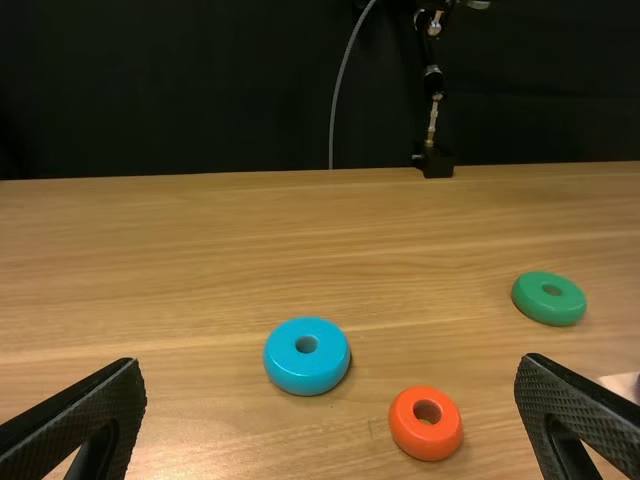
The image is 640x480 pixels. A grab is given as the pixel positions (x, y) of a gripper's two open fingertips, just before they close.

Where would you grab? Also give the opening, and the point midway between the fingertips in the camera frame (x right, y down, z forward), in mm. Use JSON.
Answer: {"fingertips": [[500, 286], [596, 323]], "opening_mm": 79, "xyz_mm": [196, 58, 343]}

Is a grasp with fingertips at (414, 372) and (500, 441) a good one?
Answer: No

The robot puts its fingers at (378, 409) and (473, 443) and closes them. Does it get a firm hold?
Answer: Yes

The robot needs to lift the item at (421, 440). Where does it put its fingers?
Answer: [[372, 410], [478, 453]]

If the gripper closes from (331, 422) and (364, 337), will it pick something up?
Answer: No

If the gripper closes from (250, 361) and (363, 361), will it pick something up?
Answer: Yes

